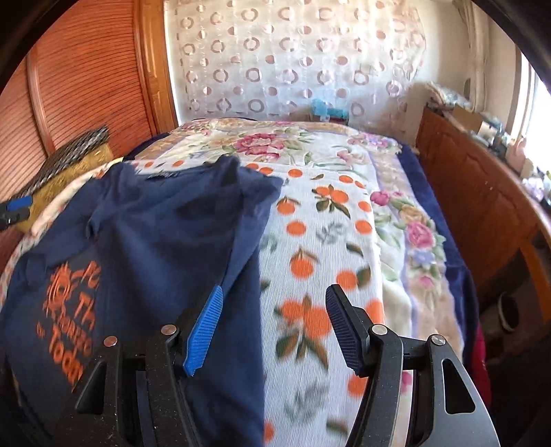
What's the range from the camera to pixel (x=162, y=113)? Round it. It's 67 inches away.
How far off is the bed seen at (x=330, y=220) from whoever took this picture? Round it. Estimated at 9 inches.
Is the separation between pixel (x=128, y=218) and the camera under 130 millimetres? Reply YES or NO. NO
